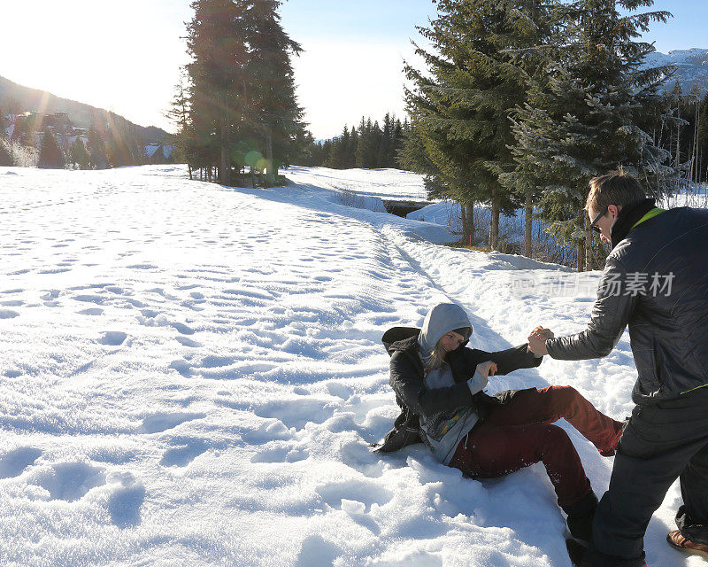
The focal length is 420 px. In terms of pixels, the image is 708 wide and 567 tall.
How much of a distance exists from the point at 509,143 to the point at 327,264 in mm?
6280

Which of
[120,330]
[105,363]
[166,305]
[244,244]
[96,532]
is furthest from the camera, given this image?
[244,244]

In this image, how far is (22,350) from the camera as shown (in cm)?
379

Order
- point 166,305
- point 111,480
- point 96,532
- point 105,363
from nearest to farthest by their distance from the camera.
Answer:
point 96,532 → point 111,480 → point 105,363 → point 166,305

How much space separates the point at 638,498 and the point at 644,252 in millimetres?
1263

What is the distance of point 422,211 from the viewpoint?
28484 mm

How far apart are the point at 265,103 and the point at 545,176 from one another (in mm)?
24752

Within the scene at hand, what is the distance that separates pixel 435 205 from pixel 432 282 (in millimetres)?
20574

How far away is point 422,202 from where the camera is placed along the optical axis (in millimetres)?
31328

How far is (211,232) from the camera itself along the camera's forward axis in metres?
11.6

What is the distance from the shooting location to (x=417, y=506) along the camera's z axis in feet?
8.03

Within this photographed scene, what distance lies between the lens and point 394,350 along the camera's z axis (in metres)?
3.05

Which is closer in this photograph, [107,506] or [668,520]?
[107,506]

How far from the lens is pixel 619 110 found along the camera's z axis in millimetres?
7434

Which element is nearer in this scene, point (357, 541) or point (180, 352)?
point (357, 541)

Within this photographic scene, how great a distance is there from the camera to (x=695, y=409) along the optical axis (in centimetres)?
201

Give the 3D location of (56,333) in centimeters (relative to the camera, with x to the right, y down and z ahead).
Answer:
(-301, 51, 420)

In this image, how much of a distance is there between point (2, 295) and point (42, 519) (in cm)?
422

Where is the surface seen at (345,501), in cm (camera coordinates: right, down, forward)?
(-5, 129, 246)

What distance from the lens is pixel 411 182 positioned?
44719mm

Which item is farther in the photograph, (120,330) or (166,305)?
(166,305)

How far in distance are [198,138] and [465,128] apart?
22425 mm

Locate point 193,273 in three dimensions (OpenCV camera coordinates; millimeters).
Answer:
(-2755, -175, 7129)
